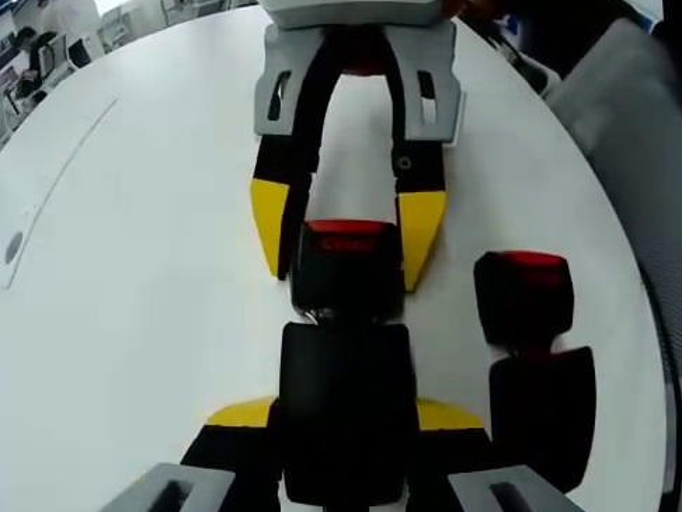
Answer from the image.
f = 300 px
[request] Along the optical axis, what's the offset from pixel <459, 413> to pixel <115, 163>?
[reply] 12.2 centimeters
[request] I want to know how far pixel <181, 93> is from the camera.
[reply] 25.8 centimeters
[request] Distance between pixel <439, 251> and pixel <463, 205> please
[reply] 4.1 centimeters
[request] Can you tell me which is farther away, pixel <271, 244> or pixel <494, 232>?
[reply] Pixel <494, 232>
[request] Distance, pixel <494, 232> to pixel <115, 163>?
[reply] 31.4 centimeters
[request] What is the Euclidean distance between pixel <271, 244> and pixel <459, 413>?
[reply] 10.9 centimeters
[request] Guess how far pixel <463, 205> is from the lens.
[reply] 17.7 centimeters
